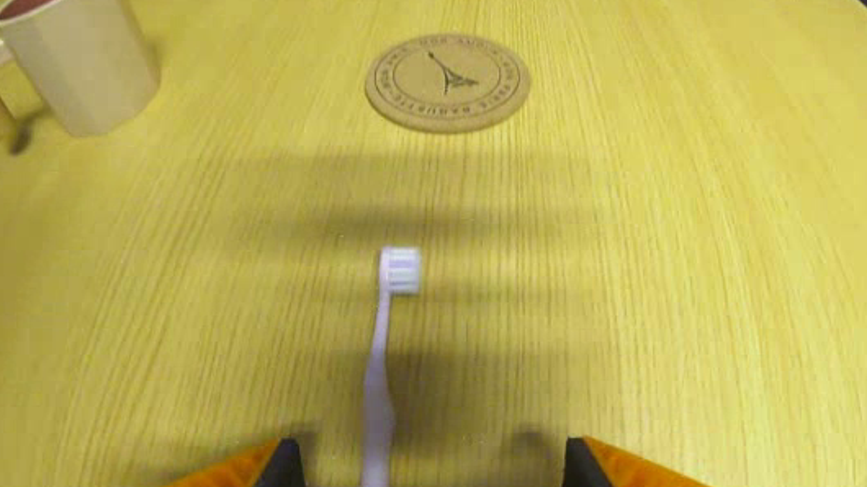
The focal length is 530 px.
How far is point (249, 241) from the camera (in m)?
0.230
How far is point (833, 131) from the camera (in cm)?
25.2
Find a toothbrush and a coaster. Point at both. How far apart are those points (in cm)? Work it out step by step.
Toothbrush: at (377, 438), depth: about 17.5 cm
Coaster: at (447, 80), depth: about 28.2 cm
Gap in the image plane: about 18.1 cm
Depth gap = 28.2 - 17.5 = 10.7 cm
Total distance = sqrt(gap in the image plane^2 + depth gap^2) = sqrt(18.1^2 + 10.7^2) = 21.0 cm
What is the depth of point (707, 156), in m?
0.245
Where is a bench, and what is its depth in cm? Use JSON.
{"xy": [754, 277], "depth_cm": 20.1}
